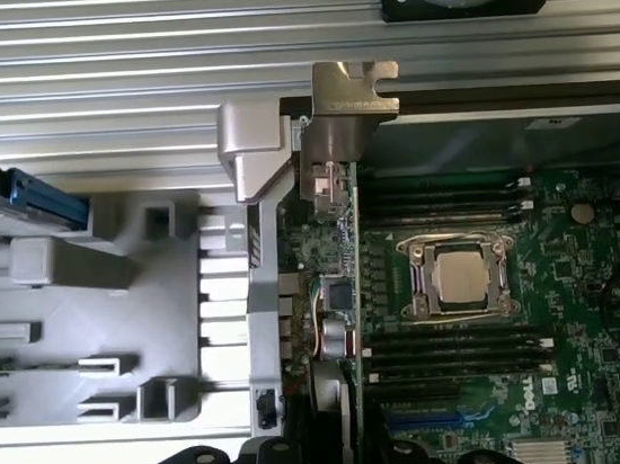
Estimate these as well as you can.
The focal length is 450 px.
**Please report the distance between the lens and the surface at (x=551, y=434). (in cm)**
About 36.7 centimeters from the camera.

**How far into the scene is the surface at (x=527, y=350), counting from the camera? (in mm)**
It's roughly 372 millimeters from the lens.

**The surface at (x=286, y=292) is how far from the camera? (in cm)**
Roughly 35.2 centimeters.

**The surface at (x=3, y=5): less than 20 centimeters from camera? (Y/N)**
N

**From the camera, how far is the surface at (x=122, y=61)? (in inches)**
I'd estimate 17.1 inches.

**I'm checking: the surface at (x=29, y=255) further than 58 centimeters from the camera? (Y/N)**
N

